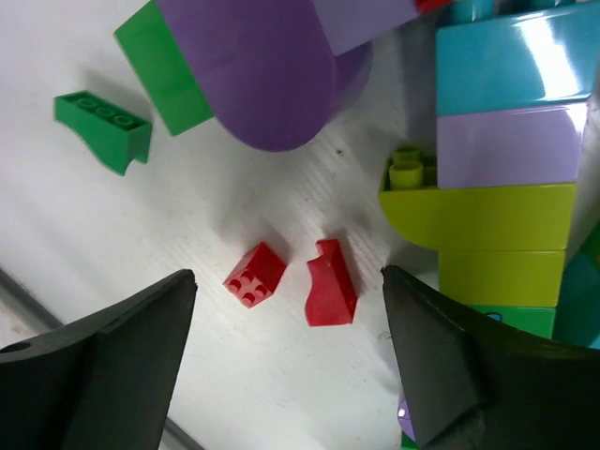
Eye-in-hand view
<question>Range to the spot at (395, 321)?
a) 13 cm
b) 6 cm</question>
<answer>a) 13 cm</answer>
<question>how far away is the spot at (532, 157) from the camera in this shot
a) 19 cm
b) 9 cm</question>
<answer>b) 9 cm</answer>
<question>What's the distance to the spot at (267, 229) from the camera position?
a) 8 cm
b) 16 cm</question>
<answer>b) 16 cm</answer>
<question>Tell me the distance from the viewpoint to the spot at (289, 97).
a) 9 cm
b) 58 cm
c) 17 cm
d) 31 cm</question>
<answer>a) 9 cm</answer>
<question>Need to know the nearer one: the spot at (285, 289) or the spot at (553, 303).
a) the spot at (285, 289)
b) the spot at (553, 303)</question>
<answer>b) the spot at (553, 303)</answer>
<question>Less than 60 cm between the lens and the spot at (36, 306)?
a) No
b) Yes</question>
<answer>b) Yes</answer>
